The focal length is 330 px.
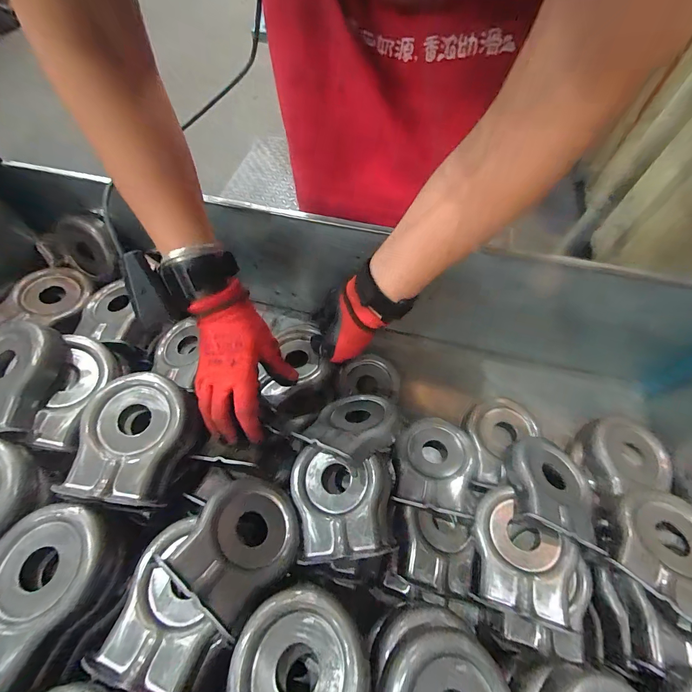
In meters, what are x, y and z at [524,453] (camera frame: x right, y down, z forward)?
(0.206, 0.125, 0.383)

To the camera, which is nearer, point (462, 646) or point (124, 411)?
point (462, 646)

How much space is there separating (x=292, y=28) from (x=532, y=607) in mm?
636

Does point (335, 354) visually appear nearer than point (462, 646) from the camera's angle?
No

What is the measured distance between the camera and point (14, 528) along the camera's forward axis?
0.287 metres

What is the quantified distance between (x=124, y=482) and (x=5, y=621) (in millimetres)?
111

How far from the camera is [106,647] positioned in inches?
10.28

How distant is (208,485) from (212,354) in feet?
0.491

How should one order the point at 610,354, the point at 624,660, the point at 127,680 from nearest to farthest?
1. the point at 127,680
2. the point at 624,660
3. the point at 610,354

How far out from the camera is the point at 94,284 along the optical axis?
48.9 centimetres

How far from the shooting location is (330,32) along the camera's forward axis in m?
0.346

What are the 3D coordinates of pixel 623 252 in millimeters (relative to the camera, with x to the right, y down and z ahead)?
(651, -220, 777)

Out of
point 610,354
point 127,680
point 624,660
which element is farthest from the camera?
point 610,354

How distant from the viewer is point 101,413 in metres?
0.330

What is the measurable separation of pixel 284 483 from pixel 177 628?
0.150 meters

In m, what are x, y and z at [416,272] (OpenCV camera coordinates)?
(0.061, -0.063, 0.287)

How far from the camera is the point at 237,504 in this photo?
0.325 m

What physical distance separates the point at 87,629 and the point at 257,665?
6.36 inches

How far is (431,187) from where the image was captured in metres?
0.270

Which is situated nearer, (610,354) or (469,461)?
(469,461)

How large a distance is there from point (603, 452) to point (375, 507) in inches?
11.59

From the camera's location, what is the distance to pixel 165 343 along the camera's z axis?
1.512ft

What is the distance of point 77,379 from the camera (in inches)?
14.88
